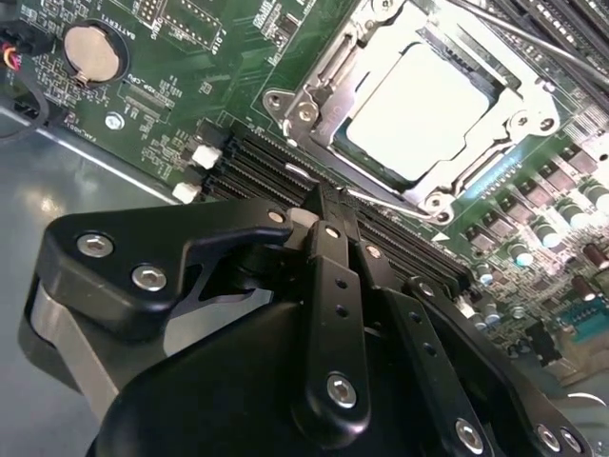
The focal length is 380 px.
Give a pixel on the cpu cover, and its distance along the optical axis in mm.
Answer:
(357, 57), 134 mm

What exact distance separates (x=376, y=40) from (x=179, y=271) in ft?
0.342

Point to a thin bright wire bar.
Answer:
(383, 202)

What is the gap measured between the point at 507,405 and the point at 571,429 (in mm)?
14

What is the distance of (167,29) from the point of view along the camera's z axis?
0.138 m

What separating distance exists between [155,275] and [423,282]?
8.4cm

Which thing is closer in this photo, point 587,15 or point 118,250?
point 118,250

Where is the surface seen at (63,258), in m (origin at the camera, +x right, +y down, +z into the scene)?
(-0.042, 0.006, 0.065)

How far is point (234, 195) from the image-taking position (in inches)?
6.85

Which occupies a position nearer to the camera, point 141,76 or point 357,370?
point 357,370

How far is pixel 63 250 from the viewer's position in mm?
66

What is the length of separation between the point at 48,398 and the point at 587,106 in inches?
13.06

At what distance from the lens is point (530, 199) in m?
0.163

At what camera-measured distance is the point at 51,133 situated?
15.8 centimetres

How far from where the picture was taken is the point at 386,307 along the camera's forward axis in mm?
96

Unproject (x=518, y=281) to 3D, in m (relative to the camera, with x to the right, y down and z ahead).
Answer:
(0.115, 0.029, 0.199)

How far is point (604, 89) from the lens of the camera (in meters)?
0.140

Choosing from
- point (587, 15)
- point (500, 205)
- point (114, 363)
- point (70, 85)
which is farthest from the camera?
point (500, 205)

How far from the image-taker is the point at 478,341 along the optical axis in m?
0.101
